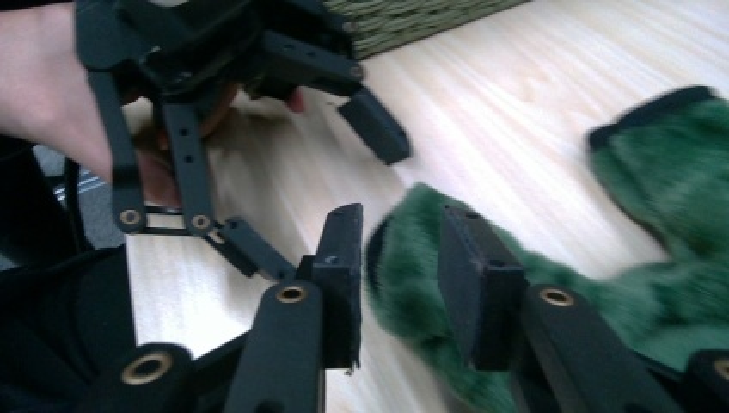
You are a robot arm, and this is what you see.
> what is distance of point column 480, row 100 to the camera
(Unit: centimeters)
Approx. 22.5 cm
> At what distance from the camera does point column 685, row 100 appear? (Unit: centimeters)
Approx. 15.6 cm
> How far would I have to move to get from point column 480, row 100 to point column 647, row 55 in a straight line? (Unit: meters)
Approx. 0.112 m
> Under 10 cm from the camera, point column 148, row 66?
No
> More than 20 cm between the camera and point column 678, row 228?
No
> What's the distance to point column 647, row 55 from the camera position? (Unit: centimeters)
Approx. 23.2 cm
